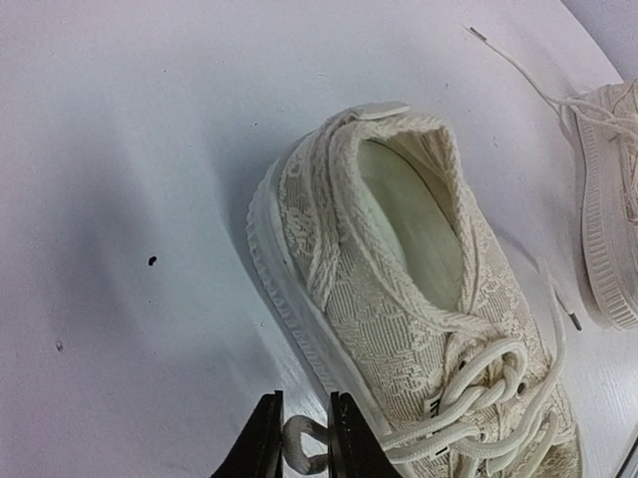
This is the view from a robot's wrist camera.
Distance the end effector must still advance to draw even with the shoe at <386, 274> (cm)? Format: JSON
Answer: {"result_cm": 1.1}
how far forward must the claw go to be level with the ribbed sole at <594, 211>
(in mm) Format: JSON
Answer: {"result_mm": 125}
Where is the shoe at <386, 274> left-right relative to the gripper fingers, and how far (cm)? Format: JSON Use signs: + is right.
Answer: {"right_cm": 1.9}
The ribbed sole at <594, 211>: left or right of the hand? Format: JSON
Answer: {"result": "right"}
